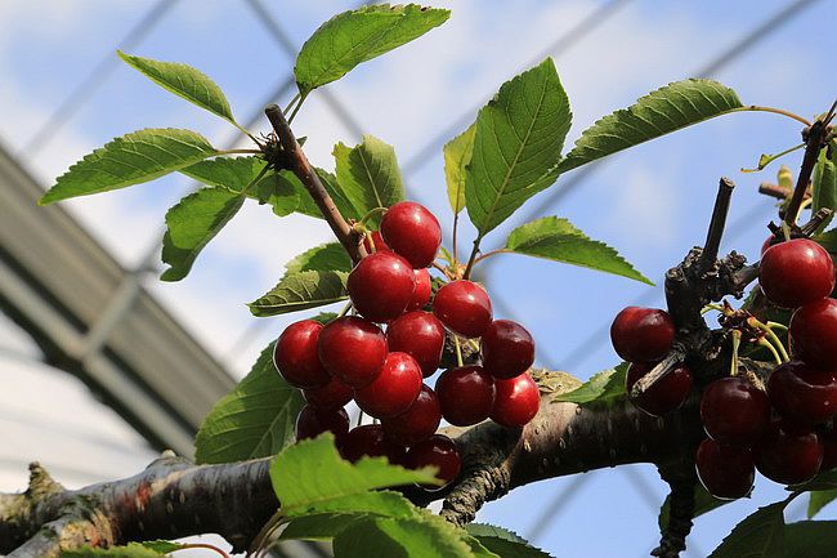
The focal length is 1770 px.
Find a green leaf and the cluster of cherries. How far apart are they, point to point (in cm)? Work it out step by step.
Green leaf: at (652, 119), depth ≈ 61.2 cm
Cluster of cherries: at (406, 356), depth ≈ 58.9 cm
Offset in the image plane ≈ 11.7 cm
Depth offset = 61.2 − 58.9 = 2.3 cm
Distance = √(offset in the image plane² + depth offset²) = √(11.7² + 2.3²) = 11.9 cm
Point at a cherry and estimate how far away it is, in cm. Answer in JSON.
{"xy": [796, 273], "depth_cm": 56.3}
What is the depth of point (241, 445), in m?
0.710
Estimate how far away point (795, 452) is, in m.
0.573
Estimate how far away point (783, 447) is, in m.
0.576
